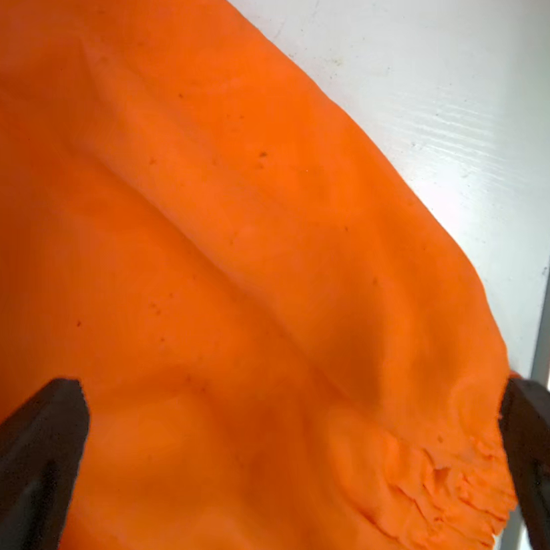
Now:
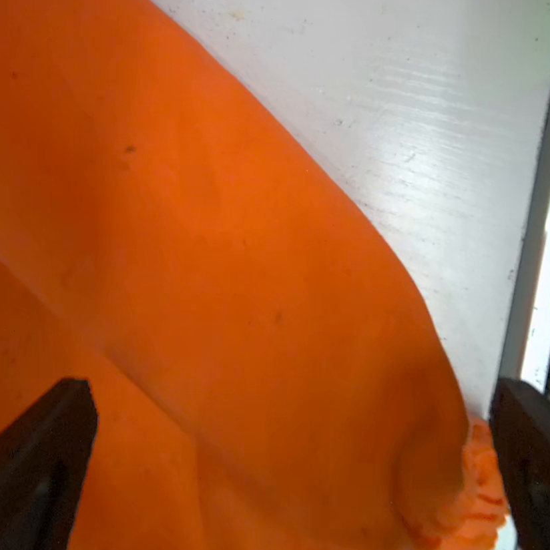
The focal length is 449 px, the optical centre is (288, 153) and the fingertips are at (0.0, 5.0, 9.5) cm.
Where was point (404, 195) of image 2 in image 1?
[462, 203]
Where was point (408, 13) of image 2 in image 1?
[465, 66]
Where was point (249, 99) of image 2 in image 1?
[347, 123]
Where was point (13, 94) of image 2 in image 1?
[175, 109]
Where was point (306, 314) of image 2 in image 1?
[394, 282]
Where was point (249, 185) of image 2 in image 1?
[345, 187]
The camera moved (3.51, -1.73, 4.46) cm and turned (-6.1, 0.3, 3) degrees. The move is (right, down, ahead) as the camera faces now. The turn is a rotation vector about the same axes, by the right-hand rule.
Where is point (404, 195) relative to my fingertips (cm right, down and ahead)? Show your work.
Match in image 1: (462, 203)
Lens distortion: small
Without the rotation = (462, 203) rotated by (6.1, -0.3, -3) degrees = (460, 146)
Disparity in x = 460 − 404 = 56 px
Pixels from centre = 460 − 288 = 172 px
Depth = (focal length × move right − pixels from centre × move ahead) ÷ disparity = (449 × 3.51 − 172 × 4.46) ÷ 56 = (1575.99 − 767.12) ÷ 56 = 808.87 ÷ 56 = 14.4 cm
Right of the camera = (x − centre x) × depth ÷ focal length = (404 − 288) × 14.4 ÷ 449 = 3.7 cm
Down from the camera = (y − centre y) × depth ÷ focal length = (195 − 153) × 14.4 ÷ 449 = 1.3 cm
From the fingertips = (right, down, depth) − fingertips = (3.7, 1.3, 14.4) − (0.0, 5.0, 9.5) = (3.7, -3.7, 4.9) cm
Between the fingers? no
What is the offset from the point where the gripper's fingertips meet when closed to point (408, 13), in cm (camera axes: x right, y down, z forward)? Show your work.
Match in image 1: (465, 66)
Lens distortion: small
Without the rotation = (465, 66) rotated by (6.1, -0.3, -3) degrees = (461, 6)
Disparity in x = 461 − 408 = 53 px
Pixels from centre = 461 − 288 = 173 px
Depth = (focal length × move right − pixels from centre × move ahead) ÷ disparity = (449 × 3.51 − 173 × 4.46) ÷ 53 = (1575.99 − 771.58) ÷ 53 = 804.41 ÷ 53 = 15.2 cm
Right of the camera ≈ 4.1 cm
Down from the camera ≈ -4.5 cm
From the fingertips = (right, down, depth) − fingertips = (4.1, -4.5, 15.2) − (0.0, 5.0, 9.5) = (4.1, -9.5, 5.7) cm
Between the fingers? no
